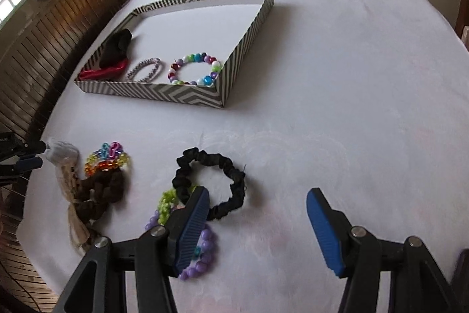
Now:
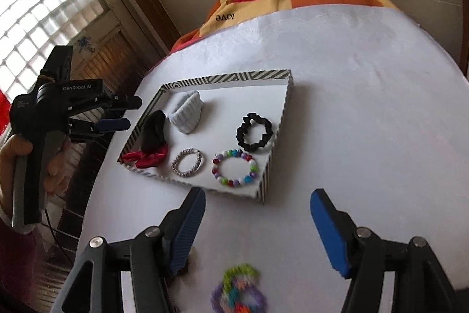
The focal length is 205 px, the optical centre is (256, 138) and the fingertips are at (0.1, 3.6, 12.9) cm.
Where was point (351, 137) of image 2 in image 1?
[333, 51]
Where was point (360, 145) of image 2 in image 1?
[343, 60]
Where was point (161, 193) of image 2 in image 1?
[114, 109]
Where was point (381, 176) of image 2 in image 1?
[366, 92]
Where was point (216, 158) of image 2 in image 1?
[175, 63]
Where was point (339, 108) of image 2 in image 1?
[321, 28]
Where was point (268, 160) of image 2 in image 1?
[230, 56]
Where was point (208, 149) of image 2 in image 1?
[169, 58]
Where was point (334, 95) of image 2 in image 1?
[317, 17]
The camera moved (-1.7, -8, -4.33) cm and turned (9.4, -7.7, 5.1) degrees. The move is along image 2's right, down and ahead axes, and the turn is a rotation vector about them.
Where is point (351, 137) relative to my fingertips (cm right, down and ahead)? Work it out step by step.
In image 1: (333, 51)
Lens distortion: too large to triangulate
Estimated depth ≈ 26.9 cm
Right of the camera ≈ 13.7 cm
Down from the camera ≈ -0.1 cm
From the fingertips = (right, down, depth) - fingertips = (13.7, -0.1, 26.9) - (0.1, 3.6, 12.9) = (13.6, -3.7, 14.0) cm
Would the fingertips close on that exact spot? no
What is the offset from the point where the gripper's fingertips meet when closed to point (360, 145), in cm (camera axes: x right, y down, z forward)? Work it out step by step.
In image 1: (343, 60)
Lens distortion: too large to triangulate
Estimated depth ≈ 25.7 cm
Right of the camera ≈ 14.6 cm
Down from the camera ≈ 1.0 cm
From the fingertips = (right, down, depth) - fingertips = (14.6, 1.0, 25.7) - (0.1, 3.6, 12.9) = (14.5, -2.6, 12.8) cm
Would the fingertips close on that exact spot? no
